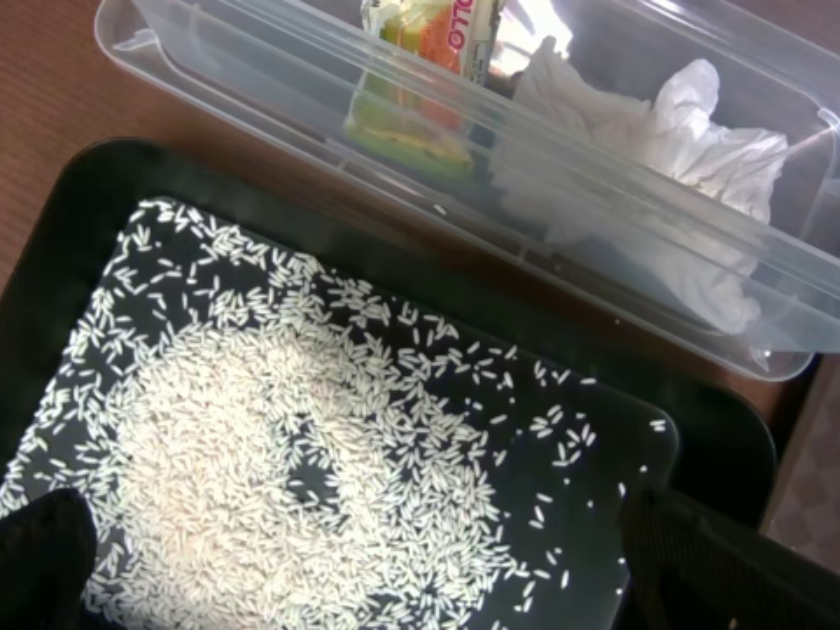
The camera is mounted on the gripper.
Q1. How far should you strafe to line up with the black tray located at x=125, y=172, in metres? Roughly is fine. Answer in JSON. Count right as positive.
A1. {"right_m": -0.09}

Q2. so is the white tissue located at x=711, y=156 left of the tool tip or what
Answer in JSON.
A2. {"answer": false}

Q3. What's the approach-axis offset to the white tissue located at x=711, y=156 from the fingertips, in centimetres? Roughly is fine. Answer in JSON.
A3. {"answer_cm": 14}

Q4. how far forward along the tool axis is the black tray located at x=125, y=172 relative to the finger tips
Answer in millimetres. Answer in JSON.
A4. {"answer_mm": 150}

